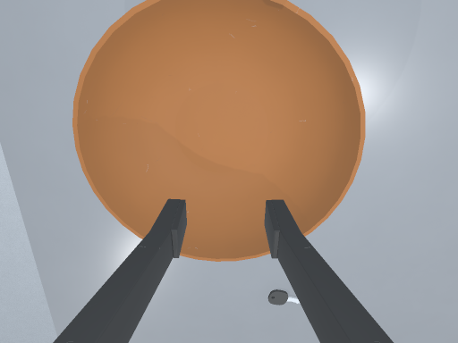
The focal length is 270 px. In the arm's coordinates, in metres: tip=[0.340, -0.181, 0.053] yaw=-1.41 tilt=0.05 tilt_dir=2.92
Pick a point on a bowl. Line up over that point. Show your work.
Bowl: at (218, 120)
Where the gripper would land: (229, 136)
Offset right in the image ≈ -0.009 m
Offset up in the image ≈ 0.015 m
Image right, in the arm's axes = (cos(yaw), sin(yaw)) = (cos(-1.41), sin(-1.41)) = (0.160, -0.987)
Image up, in the arm's axes = (-sin(yaw), cos(yaw)) = (0.987, 0.160)
Move = offset right * image right + offset up * image up = -0.009 * (0.160, -0.987) + 0.015 * (0.987, 0.160) = (0.013, 0.011) m
Goal = tip + move = (0.340, -0.181) + (0.013, 0.011) = (0.353, -0.170) m
Length of the move = sqrt(0.013^2 + 0.011^2) = 0.017 m
Lined up already (within 0.02 m)? 0.017 < 0.02, so yes
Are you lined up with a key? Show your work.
Key: at (281, 297)
Where the gripper would land: (229, 136)
Offset right in the image ≈ 0.063 m
Offset up in the image ≈ -0.198 m
Image right, in the arm's axes = (cos(yaw), sin(yaw)) = (cos(-1.41), sin(-1.41)) = (0.160, -0.987)
Image up, in the arm's axes = (-sin(yaw), cos(yaw)) = (0.987, 0.160)
Move = offset right * image right + offset up * image up = 0.063 * (0.160, -0.987) + (-0.198) * (0.987, 0.160) = (-0.185, -0.094) m
Goal = tip + move = (0.340, -0.181) + (-0.185, -0.094) = (0.155, -0.275) m
Length of the move = sqrt((-0.185)^2 + (-0.094)^2) = 0.208 m
Lined up (within 0.02 m)? 0.208 >= 0.02, so no
